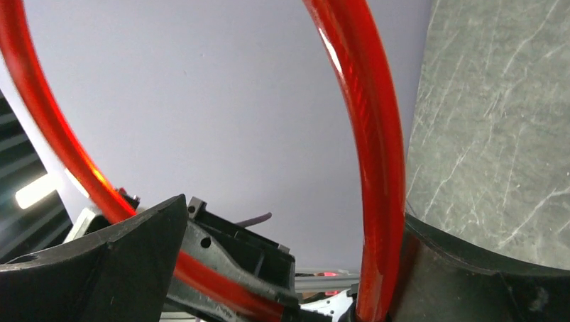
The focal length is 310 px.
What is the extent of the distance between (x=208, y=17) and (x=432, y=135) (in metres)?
0.452

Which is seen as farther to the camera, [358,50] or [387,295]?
[387,295]

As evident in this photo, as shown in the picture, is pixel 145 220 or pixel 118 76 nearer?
pixel 145 220

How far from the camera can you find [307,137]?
2.190 ft

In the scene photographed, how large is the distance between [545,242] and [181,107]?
0.620m

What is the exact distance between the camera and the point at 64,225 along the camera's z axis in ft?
7.978

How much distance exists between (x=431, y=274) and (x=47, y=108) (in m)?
0.159

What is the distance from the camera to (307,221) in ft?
2.547

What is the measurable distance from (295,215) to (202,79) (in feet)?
1.264

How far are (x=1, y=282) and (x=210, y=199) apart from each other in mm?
721

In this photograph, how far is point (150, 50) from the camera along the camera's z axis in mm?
592

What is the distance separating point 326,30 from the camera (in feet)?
0.243

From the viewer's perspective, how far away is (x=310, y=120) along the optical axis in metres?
0.649

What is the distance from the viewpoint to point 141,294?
0.103 m

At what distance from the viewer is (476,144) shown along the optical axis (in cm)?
40.5

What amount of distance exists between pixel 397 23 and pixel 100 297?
0.605 m

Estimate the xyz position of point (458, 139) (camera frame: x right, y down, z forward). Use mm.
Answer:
(257, -32, 450)

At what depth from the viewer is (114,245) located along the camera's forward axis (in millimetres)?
87

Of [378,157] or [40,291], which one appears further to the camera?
[378,157]

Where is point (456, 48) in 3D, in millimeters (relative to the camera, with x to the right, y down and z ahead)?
(253, -165, 446)

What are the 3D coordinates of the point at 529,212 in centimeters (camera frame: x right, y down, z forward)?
(25.6, 5.4, 31.5)

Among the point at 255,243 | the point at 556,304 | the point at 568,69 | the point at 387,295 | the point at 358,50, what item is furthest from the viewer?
the point at 568,69

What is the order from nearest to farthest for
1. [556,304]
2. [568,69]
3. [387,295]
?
[556,304] < [387,295] < [568,69]
